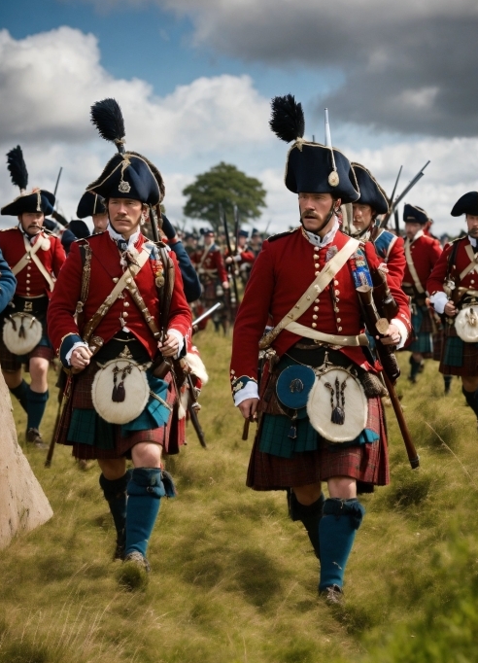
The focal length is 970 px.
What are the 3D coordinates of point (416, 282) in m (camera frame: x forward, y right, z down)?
(13.62, 2.50, -0.69)

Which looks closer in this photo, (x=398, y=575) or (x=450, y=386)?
(x=398, y=575)

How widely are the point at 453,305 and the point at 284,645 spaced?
5245 mm

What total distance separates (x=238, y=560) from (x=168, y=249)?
80.6 inches

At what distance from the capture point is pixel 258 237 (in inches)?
1436

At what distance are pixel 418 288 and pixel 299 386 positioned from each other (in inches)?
344

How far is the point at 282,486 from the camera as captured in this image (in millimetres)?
5344

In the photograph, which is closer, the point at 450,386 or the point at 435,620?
the point at 435,620

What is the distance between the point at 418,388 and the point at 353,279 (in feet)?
25.5

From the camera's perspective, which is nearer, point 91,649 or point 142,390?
point 91,649

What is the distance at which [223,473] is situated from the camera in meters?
8.22

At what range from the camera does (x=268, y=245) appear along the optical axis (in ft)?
18.0

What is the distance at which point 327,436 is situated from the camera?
5.09 metres

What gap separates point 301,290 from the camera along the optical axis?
538cm

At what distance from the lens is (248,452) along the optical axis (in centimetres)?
940

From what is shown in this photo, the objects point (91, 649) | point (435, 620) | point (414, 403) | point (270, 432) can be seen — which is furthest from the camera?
point (414, 403)

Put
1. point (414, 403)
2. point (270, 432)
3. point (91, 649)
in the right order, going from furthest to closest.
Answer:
point (414, 403)
point (270, 432)
point (91, 649)

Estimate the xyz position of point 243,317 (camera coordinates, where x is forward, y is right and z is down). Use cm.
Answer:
(544, 2, -8)

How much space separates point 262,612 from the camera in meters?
5.20

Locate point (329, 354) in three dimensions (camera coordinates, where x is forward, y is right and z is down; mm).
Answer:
(5294, 498, 125)

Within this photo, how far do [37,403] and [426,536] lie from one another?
4.96m

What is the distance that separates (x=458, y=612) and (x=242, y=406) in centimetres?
286

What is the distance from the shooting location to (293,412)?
5.24m
